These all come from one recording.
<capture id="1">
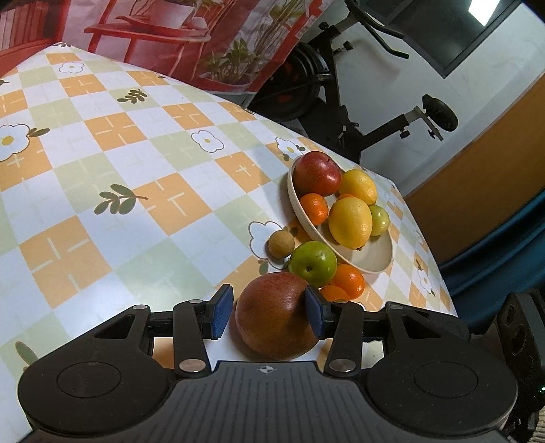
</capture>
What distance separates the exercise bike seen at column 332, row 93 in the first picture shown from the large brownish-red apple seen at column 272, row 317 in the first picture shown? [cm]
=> 127.6
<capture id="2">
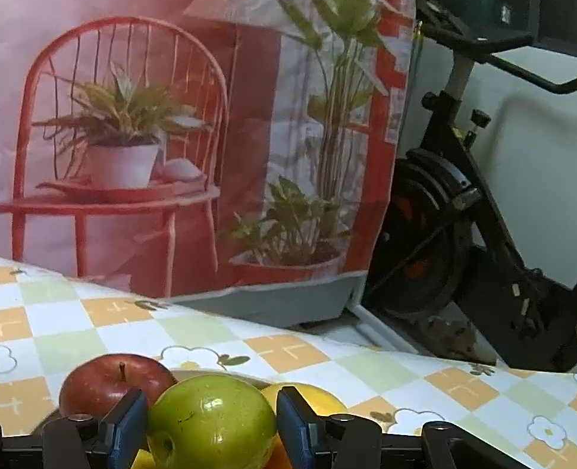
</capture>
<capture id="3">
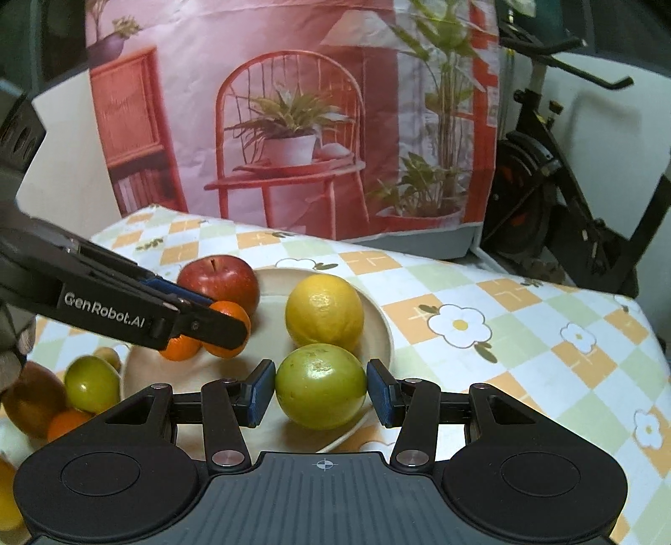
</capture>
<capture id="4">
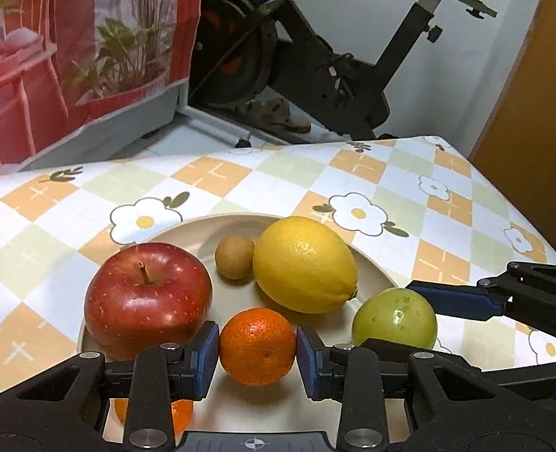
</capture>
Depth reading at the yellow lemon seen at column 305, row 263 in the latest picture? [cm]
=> 19.7
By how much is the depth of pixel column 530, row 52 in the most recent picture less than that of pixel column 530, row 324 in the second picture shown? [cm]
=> 44.5
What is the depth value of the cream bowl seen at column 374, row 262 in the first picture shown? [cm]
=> 32.6
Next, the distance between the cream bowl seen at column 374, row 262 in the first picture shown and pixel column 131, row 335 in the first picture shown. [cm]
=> 32.1
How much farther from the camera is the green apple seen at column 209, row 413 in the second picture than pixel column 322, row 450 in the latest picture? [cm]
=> 6.6
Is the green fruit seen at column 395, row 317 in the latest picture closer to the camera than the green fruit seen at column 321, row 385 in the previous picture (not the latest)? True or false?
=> false
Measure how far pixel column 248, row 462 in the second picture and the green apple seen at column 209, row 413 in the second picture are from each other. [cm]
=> 2.0
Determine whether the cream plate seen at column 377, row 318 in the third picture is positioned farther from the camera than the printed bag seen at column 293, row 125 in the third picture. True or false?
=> false
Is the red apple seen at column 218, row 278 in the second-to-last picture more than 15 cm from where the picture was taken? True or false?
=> true
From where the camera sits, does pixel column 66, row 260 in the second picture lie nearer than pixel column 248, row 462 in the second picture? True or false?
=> false
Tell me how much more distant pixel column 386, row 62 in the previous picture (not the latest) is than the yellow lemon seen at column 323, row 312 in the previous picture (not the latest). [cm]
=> 50.4
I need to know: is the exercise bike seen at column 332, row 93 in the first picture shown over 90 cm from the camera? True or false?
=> true
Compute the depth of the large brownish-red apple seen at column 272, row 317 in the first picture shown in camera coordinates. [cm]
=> 14.2
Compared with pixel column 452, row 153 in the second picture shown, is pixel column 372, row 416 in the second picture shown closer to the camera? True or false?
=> true
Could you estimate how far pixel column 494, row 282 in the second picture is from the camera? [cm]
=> 105.8
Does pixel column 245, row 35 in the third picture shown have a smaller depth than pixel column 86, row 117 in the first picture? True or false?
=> false
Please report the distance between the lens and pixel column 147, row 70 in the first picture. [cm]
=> 31.6
